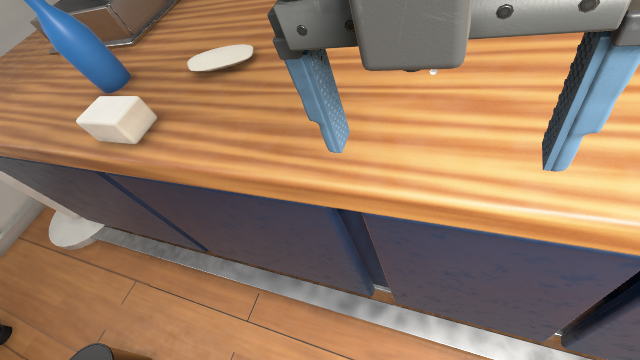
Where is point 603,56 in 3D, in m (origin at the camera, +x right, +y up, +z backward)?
(0.099, 0.043, -0.111)

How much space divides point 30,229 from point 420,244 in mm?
2830

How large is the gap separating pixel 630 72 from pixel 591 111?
19 mm

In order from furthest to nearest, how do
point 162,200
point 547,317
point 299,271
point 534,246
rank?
point 299,271, point 162,200, point 547,317, point 534,246

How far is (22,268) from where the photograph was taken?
207.9 centimetres

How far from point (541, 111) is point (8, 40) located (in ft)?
10.192

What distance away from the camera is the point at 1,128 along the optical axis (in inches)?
43.84

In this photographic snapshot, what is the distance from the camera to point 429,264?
787 mm

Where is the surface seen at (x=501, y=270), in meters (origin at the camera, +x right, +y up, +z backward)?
(0.392, -0.195, -0.684)

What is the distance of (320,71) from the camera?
167 millimetres

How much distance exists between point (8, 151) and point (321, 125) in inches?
53.28

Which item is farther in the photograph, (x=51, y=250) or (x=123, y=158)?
(x=51, y=250)

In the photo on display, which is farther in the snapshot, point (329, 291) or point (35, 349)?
point (35, 349)

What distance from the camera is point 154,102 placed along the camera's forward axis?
900 mm

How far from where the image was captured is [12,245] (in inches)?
88.74

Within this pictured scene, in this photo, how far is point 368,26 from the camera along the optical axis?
9.3cm

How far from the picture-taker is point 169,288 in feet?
5.425

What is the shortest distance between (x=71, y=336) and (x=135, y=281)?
393mm

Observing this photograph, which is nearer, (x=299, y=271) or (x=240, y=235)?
(x=240, y=235)

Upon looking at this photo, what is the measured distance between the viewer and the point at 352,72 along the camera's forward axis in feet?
2.341

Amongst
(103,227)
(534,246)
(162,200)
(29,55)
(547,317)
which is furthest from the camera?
(103,227)

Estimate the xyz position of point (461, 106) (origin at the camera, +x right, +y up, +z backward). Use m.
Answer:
(0.251, 0.130, -0.562)

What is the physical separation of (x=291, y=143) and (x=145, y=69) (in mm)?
730
